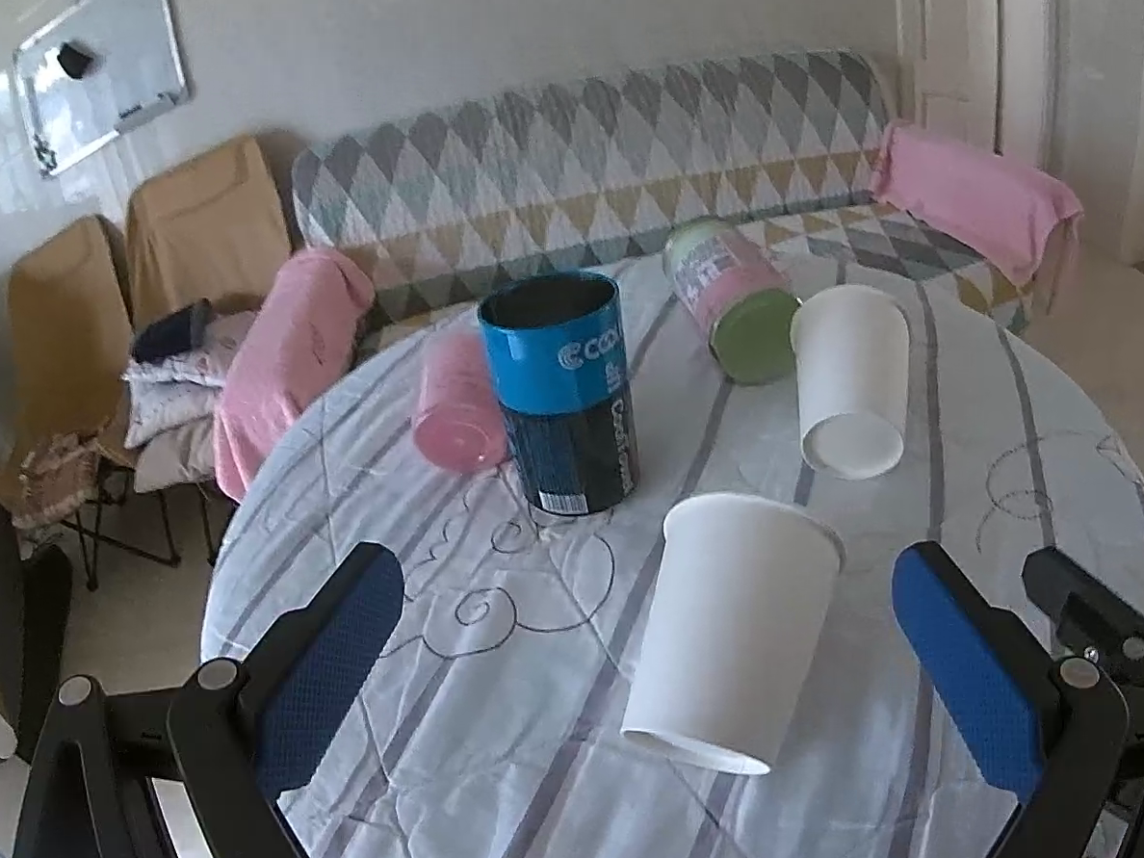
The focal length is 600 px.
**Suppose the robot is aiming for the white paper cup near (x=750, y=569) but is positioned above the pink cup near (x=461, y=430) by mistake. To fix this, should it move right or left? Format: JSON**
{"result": "right"}

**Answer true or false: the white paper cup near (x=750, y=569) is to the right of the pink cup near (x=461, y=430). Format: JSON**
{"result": "true"}

